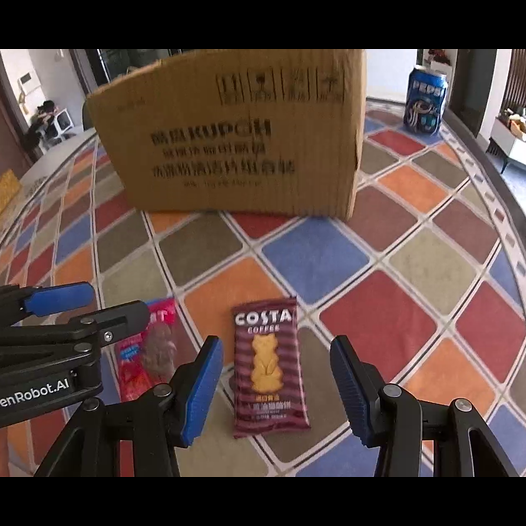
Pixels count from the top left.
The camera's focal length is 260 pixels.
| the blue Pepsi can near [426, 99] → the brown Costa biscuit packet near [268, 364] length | 387 mm |
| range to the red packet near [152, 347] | 157 mm |
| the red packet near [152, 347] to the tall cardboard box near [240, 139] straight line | 157 mm |
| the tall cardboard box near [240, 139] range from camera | 168 mm |
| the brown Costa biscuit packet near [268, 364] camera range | 145 mm |
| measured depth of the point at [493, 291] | 150 mm |
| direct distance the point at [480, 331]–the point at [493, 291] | 45 mm |
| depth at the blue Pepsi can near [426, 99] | 253 mm |
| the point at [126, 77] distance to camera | 133 mm |
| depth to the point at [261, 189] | 204 mm |
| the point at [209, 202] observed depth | 229 mm |
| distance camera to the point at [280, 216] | 229 mm |
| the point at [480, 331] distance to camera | 135 mm |
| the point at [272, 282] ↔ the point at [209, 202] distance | 99 mm |
